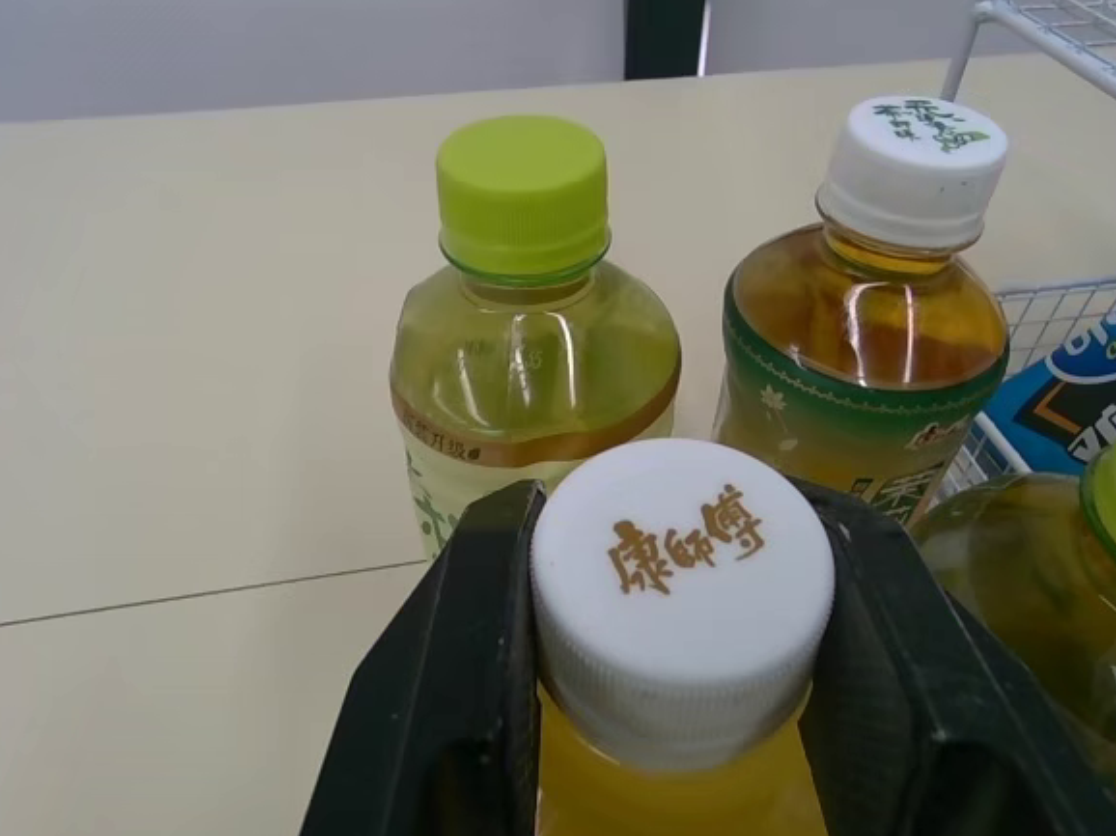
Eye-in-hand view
In this shot, the vertical image direction of the green-capped bottle at [535, 360] with respect to the lime cap at [522, 178] is down.
toward the green-capped bottle at [535, 360], the camera-relative depth direction for the white cap at [676, 661]: farther
The displacement taking the lime cap at [522, 178] to the white cap at [676, 661], expressed in the camera's left/right, up/down and forward/back, is 1.9 cm right, 6.2 cm down and 5.6 cm back.
